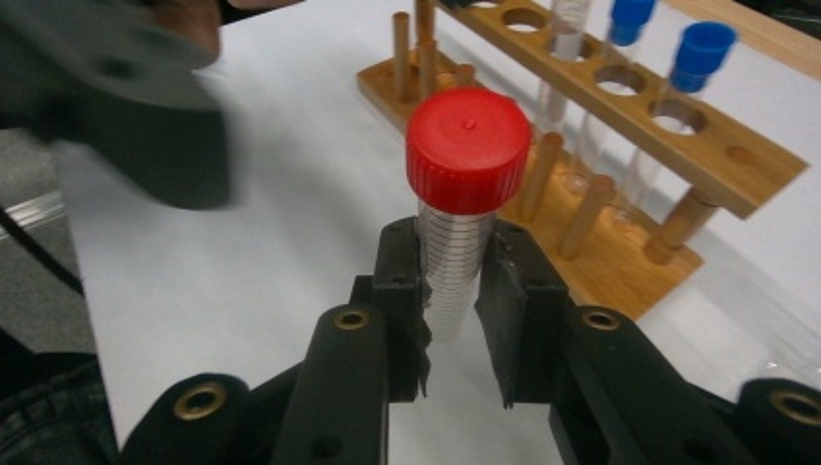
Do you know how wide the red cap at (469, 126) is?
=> About 1.6 centimetres, judging by the image.
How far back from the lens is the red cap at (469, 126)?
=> I'd estimate 5.6 centimetres.
